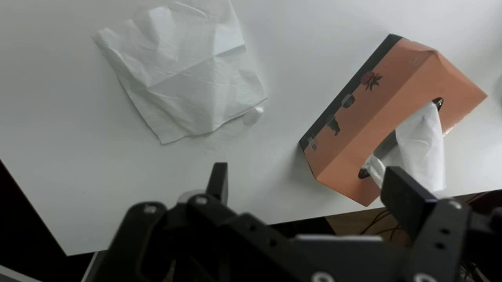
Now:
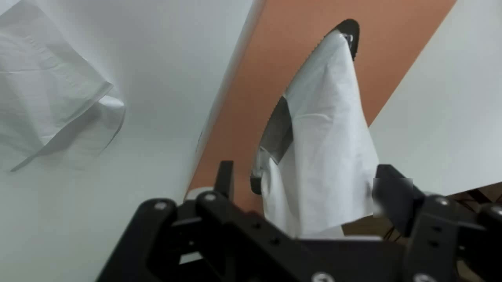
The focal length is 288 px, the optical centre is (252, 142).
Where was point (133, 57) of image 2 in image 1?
[280, 83]
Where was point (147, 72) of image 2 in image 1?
[285, 93]
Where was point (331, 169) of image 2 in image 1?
[431, 167]
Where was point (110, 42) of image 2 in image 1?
[270, 72]
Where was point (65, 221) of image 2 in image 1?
[183, 185]
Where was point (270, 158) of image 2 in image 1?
[378, 159]
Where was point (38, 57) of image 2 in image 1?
[232, 76]
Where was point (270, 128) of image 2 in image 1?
[382, 143]
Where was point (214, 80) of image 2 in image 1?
[323, 105]
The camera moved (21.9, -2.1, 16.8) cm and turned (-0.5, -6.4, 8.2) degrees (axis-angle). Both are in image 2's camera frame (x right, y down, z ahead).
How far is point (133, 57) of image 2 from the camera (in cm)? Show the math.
Same point in image 1: (280, 83)
Lens distortion: small
With the camera's turn undone = (280, 83) rotated by (0.5, 6.4, -8.2) degrees = (304, 74)
Disparity in x = 304 − 133 = 171 px
Pixels from centre = 304 − 252 = 52 px
Depth = (focal length × move right − pixels from centre × move ahead) ÷ disparity = (288 × 21.9 − 52 × 16.8) ÷ 171 = (6307.2 − 873.6) ÷ 171 = 5433.6 ÷ 171 = 31.8 cm
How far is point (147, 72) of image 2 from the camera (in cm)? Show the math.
Same point in image 1: (285, 93)
Lens distortion: small
With the camera's turn undone = (285, 93) rotated by (0.5, 6.4, -8.2) degrees = (310, 83)
Disparity in x = 310 − 147 = 163 px
Pixels from centre = 310 − 252 = 58 px
Depth = (focal length × move right − pixels from centre × move ahead) ÷ disparity = (288 × 21.9 − 58 × 16.8) ÷ 163 = (6307.2 − 974.4) ÷ 163 = 5332.8 ÷ 163 = 32.7 cm
